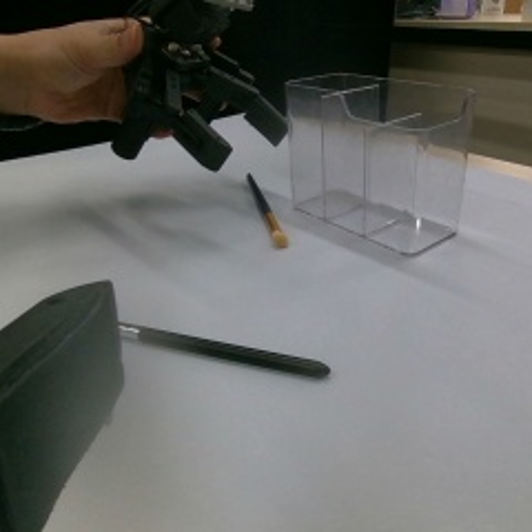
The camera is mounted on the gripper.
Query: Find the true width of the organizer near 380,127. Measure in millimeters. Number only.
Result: 131
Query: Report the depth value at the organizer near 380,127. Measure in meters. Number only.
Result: 0.300
